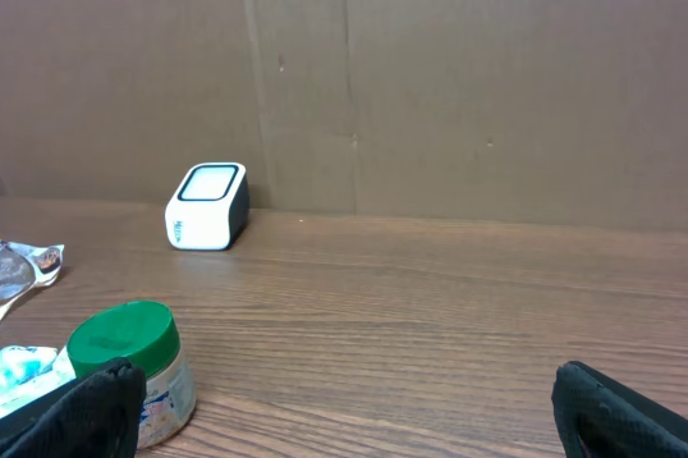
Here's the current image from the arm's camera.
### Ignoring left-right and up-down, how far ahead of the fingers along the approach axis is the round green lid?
Approximately 15.0 cm

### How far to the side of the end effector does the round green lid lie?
15.2 cm to the left

